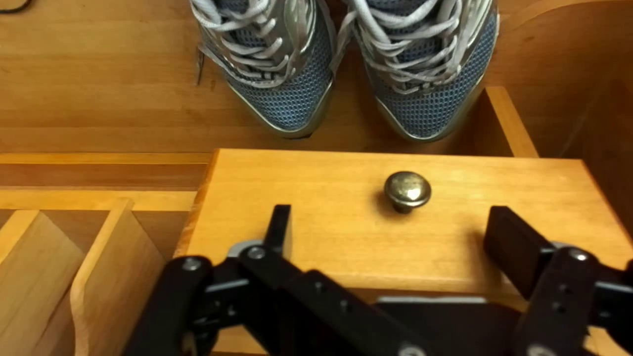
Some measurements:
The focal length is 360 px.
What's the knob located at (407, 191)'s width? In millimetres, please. Side to side, the width of the knob located at (407, 191) is about 19 millimetres.
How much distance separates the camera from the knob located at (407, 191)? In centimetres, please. The knob located at (407, 191) sits 16.0 centimetres from the camera.
